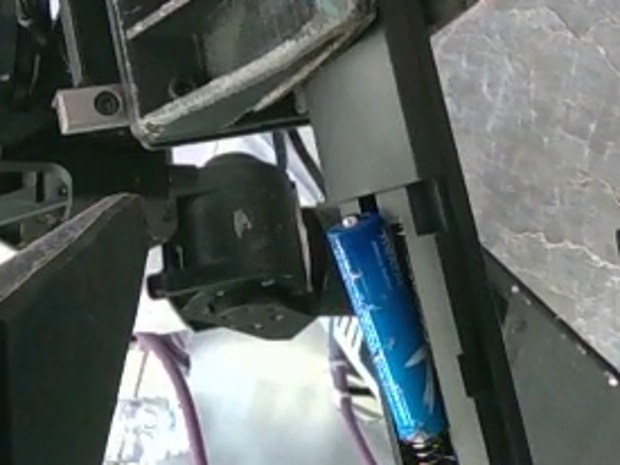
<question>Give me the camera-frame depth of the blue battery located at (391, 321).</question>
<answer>0.16 m</answer>
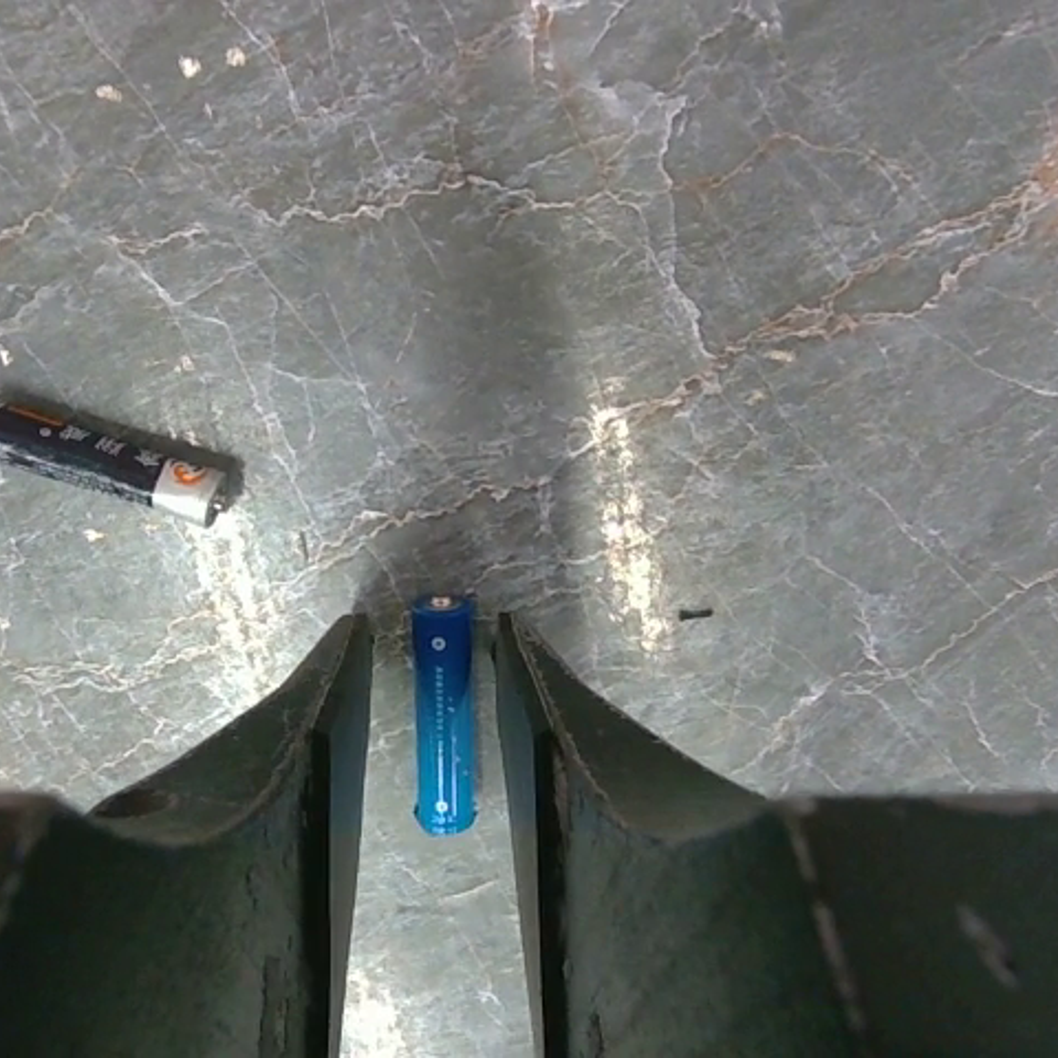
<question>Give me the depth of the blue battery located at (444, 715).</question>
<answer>0.15 m</answer>
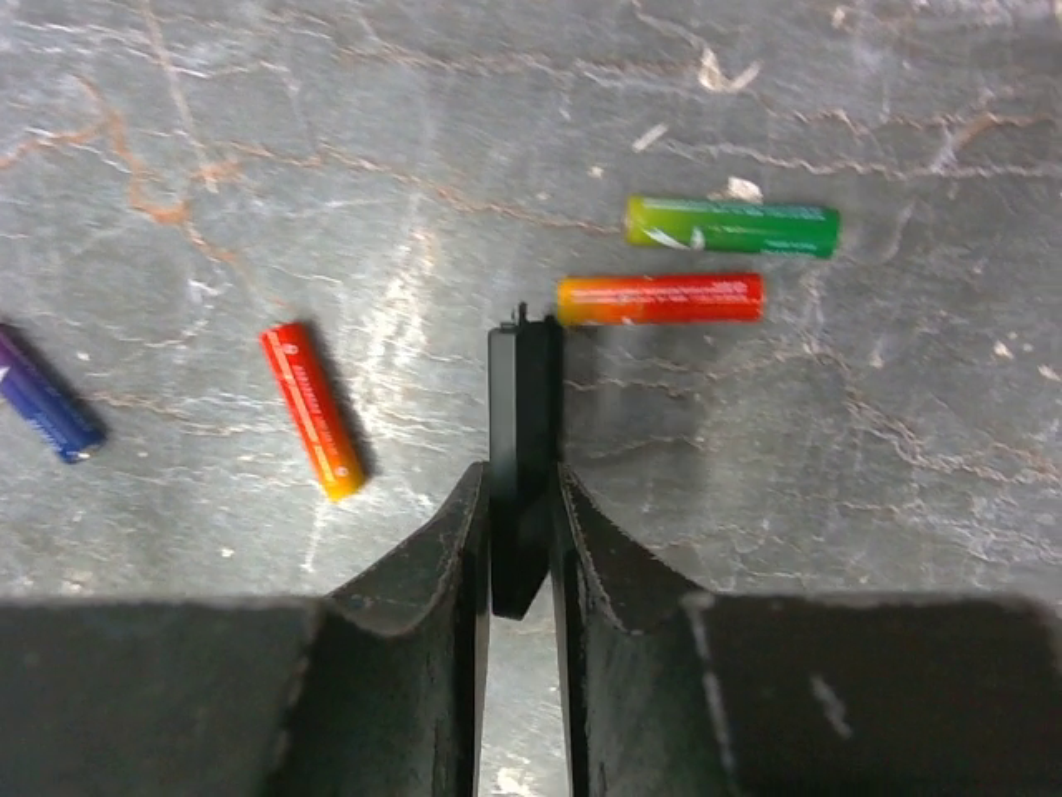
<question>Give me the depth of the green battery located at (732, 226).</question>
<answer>0.13 m</answer>
